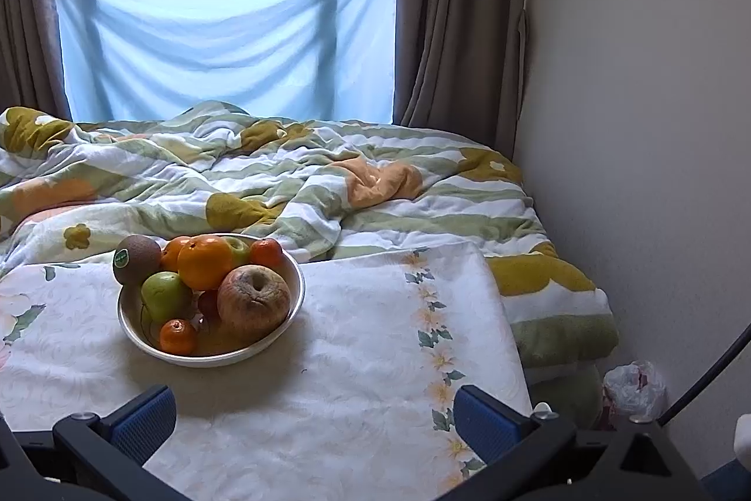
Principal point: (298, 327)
quick one: x, y, z of the small mandarin from the camera in centimetres? axes x right, y down, z forward.
[-12.3, 4.6, 39.0]
In the camera's frame, with x right, y down, z forward, what is the (x, y, z) position of the brown kiwi in centimetres?
[-17.8, -2.7, 42.3]
